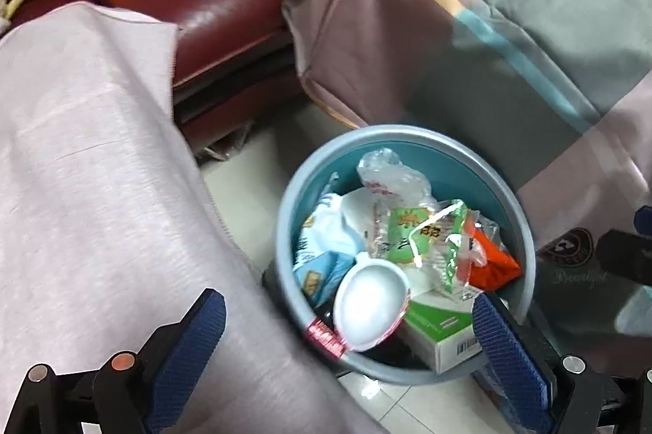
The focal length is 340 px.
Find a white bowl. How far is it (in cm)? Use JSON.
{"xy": [369, 305], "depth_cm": 24.9}
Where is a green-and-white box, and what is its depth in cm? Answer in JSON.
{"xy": [444, 331], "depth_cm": 21.7}
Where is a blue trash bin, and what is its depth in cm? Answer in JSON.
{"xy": [474, 183], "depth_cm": 32.9}
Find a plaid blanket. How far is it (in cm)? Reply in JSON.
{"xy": [546, 5], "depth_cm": 21.0}
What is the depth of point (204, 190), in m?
0.329
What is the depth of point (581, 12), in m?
0.193
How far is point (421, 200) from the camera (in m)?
0.275
